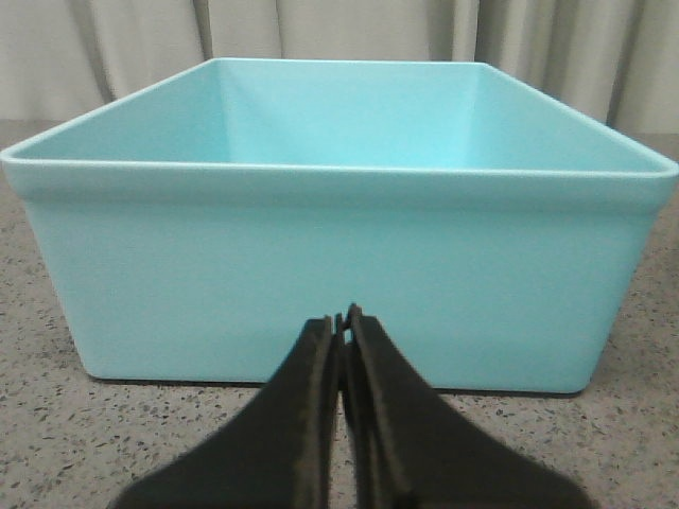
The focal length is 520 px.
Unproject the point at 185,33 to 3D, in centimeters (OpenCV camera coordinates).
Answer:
(-18.5, -23.5, 62.3)

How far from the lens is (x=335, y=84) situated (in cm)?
46.5

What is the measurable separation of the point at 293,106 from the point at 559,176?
336mm

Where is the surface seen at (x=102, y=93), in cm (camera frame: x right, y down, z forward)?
(-30.6, -17.6, 67.4)

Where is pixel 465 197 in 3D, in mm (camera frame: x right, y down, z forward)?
(42, -11, 177)

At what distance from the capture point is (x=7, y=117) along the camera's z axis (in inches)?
27.29

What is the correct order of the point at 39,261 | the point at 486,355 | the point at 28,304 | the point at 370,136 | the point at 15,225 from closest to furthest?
the point at 486,355
the point at 28,304
the point at 39,261
the point at 15,225
the point at 370,136

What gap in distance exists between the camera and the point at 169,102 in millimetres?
337

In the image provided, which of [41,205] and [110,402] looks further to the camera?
[110,402]

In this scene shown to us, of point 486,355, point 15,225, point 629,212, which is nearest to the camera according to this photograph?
point 629,212

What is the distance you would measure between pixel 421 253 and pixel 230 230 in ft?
0.228

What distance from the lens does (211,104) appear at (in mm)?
429

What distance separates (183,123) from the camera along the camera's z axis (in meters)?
0.360

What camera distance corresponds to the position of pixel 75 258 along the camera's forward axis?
0.195 m

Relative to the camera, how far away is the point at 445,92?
0.465 metres

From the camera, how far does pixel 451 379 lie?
0.714ft

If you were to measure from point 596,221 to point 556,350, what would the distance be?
0.191 feet

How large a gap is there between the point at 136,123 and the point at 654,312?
0.300 metres

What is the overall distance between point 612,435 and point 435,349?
0.075m

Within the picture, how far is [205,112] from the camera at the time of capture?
413mm

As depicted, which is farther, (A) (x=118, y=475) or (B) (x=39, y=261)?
(B) (x=39, y=261)

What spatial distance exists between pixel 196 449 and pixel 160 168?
0.127m

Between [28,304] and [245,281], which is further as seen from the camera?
[28,304]
